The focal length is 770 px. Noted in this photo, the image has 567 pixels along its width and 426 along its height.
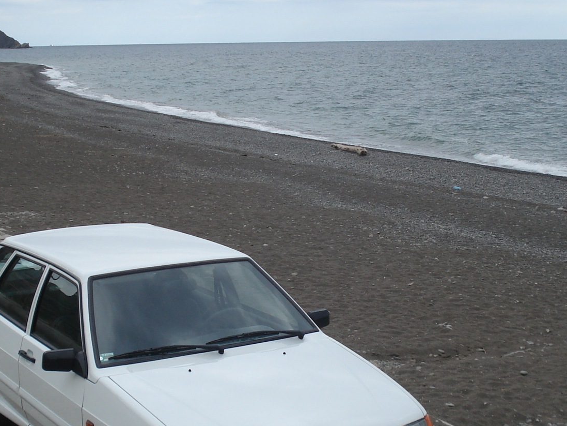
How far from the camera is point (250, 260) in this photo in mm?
4828

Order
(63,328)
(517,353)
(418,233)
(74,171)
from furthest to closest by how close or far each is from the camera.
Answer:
(74,171), (418,233), (517,353), (63,328)

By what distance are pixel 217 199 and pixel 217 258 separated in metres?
9.76

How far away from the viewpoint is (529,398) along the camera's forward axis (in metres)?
6.06

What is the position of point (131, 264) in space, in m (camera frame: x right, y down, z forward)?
(-0.88, 0.30, 4.46)

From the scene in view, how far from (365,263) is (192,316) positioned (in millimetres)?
6139

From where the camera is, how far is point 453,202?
15.7 metres

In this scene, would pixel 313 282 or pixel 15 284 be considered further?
pixel 313 282

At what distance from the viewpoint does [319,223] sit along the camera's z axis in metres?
12.8

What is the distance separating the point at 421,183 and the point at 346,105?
26.8 meters

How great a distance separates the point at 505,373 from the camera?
6.58 metres

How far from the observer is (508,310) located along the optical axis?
8371 millimetres

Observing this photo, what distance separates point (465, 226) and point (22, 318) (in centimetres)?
983

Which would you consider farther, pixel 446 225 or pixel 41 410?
pixel 446 225

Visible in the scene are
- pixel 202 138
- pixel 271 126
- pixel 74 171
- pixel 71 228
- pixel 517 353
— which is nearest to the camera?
pixel 71 228

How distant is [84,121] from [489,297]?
73.6 feet

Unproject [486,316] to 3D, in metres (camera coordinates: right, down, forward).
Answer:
(2.15, 1.10, 8.12)

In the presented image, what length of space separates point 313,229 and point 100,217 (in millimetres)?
3340

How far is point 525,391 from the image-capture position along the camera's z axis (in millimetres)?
6189

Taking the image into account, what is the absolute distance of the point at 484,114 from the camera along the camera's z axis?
131ft

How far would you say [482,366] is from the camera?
6.72m

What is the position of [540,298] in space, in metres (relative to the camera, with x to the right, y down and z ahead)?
(2.99, 0.99, 8.91)
